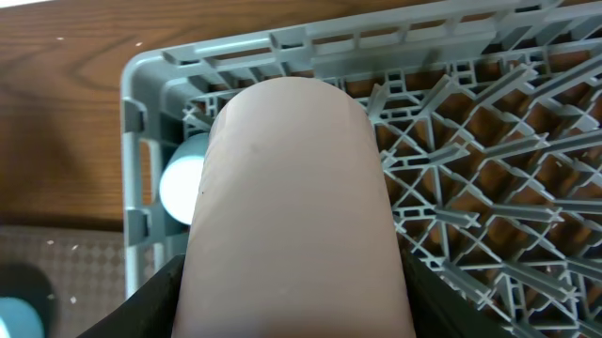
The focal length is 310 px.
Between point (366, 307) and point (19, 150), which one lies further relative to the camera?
point (19, 150)

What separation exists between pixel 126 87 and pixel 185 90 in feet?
0.218

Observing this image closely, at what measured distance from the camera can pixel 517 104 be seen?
28.7cm

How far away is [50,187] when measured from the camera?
379mm

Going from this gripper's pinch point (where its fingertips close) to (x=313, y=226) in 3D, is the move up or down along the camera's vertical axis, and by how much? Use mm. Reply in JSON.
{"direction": "up", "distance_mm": 20}

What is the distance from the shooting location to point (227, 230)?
7.7 cm

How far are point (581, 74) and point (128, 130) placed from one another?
14.87 inches

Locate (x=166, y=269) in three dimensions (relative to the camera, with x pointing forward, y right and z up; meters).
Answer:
(0.086, -0.038, -0.029)

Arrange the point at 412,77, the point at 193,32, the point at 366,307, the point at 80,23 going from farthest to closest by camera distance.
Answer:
the point at 80,23, the point at 193,32, the point at 412,77, the point at 366,307

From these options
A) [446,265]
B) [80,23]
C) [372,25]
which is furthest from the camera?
[80,23]

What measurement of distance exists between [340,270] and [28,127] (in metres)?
0.489

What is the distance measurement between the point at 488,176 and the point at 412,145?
0.077 metres

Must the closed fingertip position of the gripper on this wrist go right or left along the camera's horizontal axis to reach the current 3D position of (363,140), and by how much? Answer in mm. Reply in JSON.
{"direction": "right", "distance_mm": 22}

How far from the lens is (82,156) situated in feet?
1.236

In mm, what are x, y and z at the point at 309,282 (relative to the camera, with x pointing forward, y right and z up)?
(68, 3, -26)

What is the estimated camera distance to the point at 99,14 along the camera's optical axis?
0.391 m

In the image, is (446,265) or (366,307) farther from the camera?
(446,265)

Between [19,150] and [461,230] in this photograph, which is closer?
[461,230]

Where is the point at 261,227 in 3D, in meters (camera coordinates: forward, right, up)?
(0.075, -0.009, -0.015)

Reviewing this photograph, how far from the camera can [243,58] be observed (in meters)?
0.286

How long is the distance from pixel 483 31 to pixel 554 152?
128 mm

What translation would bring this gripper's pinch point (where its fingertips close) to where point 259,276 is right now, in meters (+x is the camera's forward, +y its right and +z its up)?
(-0.026, -0.009, 0.010)

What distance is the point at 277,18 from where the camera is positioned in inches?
13.85

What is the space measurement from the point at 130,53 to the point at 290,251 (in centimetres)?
40.6

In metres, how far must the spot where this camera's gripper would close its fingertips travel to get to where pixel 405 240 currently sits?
0.228

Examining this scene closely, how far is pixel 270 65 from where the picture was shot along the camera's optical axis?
0.961 ft

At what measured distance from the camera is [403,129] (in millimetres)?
303
